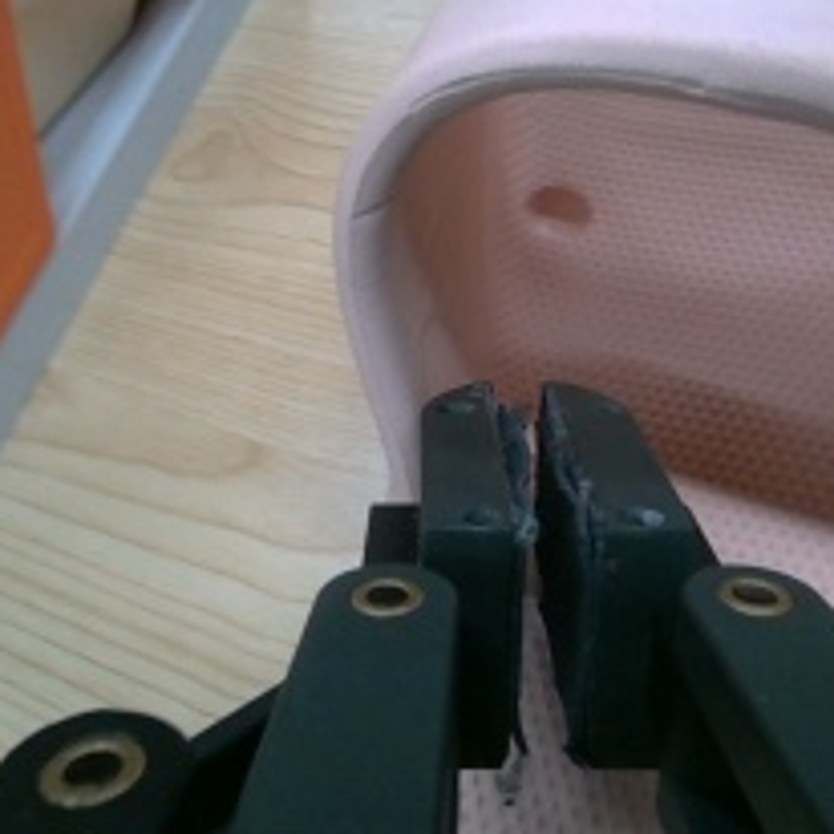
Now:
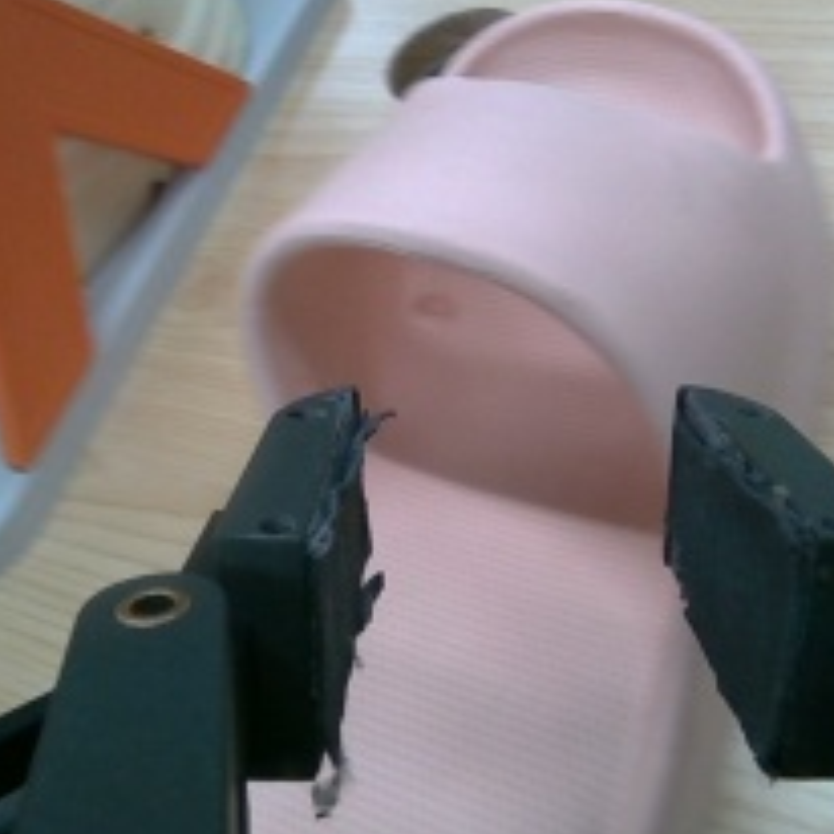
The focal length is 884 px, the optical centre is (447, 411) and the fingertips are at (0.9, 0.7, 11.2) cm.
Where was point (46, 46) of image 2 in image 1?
out of view
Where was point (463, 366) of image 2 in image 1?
[591, 285]
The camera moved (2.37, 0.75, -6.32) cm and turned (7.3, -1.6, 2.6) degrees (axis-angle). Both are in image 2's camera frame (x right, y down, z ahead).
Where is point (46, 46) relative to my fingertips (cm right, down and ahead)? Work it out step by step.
Same point in image 1: out of view, so can't triangulate
Depth ≈ 21.1 cm
Right of the camera ≈ -9.7 cm
Down from the camera ≈ -8.8 cm
From the fingertips = (right, down, depth) − fingertips = (-9.7, -8.8, 21.1) − (0.9, 0.7, 11.2) = (-10.6, -9.5, 9.9) cm
Would closing now pinch that exact spot? no
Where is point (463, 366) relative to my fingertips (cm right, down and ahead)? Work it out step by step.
Same point in image 1: (591, 285)
Lens distortion: small
With the camera's turn undone = (591, 285) rotated by (-7.3, 1.6, -2.6) degrees = (612, 391)
Parallax in x = 612 − 463 = 149 px
Pixels from centre = 612 − 447 = 165 px
Depth = (focal length × move right − pixels from centre × move ahead) ÷ parallax = (884 × 2.37 − 165 × (-6.32)) ÷ 149 = (2095.08 − (-1042.8)) ÷ 149 = 3137.88 ÷ 149 = 21.1 cm
Right of the camera = (x − centre x) × depth ÷ focal length = (463 − 447) × 21.1 ÷ 884 = 0.4 cm
Down from the camera = (y − centre y) × depth ÷ focal length = (366 − 411) × 21.1 ÷ 884 = -1.1 cm
From the fingertips = (right, down, depth) − fingertips = (0.4, -1.1, 21.1) − (0.9, 0.7, 11.2) = (-0.5, -1.8, 9.9) cm
Would closing now pinch that exact spot? no
